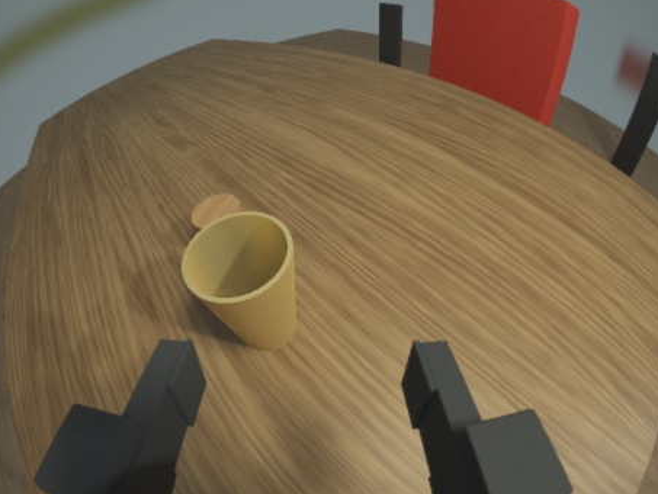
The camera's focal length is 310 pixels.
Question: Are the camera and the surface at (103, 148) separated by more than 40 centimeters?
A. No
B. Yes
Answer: B

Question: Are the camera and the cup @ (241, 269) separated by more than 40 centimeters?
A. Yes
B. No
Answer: B

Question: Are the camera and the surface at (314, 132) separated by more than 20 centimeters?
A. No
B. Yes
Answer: B

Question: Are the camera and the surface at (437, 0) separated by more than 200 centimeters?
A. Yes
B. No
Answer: B

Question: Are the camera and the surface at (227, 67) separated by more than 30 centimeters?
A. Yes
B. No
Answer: A

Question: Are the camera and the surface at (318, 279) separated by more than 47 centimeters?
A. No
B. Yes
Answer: A

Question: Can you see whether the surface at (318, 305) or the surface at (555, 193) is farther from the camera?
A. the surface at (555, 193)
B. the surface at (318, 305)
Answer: A

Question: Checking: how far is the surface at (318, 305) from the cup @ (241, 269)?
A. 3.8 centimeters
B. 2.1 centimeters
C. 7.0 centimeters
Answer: C

